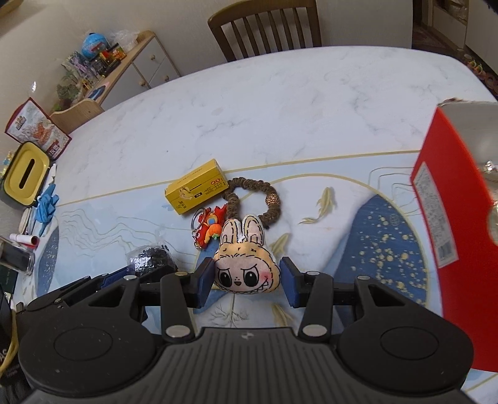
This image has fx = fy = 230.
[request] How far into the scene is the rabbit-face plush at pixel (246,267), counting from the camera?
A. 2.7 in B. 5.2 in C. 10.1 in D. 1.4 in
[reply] B
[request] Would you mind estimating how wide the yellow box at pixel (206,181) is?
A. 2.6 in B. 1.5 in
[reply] B
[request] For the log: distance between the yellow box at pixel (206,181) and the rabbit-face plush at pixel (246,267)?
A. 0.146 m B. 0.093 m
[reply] A
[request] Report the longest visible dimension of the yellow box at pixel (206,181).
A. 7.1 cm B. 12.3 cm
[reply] A
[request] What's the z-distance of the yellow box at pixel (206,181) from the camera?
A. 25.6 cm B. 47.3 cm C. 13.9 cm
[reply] A
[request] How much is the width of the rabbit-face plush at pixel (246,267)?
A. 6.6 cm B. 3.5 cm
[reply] B
